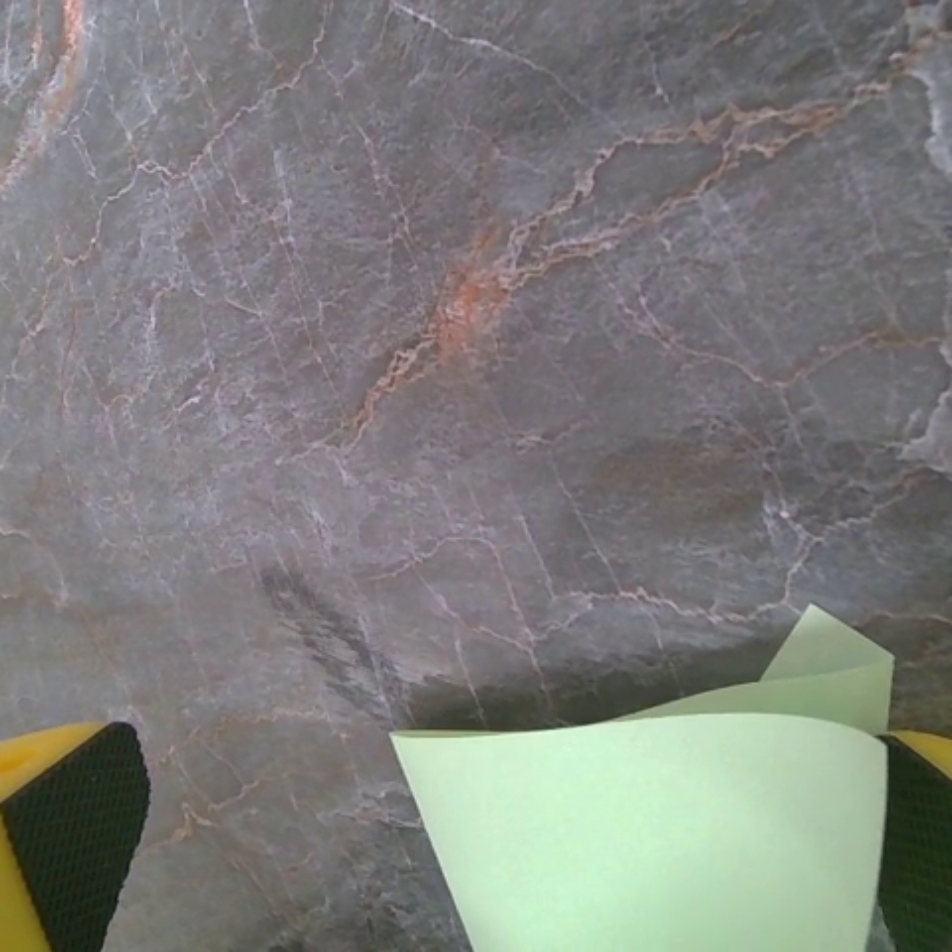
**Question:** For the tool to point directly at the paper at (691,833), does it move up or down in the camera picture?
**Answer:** Down.

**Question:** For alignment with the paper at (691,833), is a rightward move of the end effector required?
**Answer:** Yes.

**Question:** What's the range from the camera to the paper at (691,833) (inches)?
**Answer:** 4.1 in.

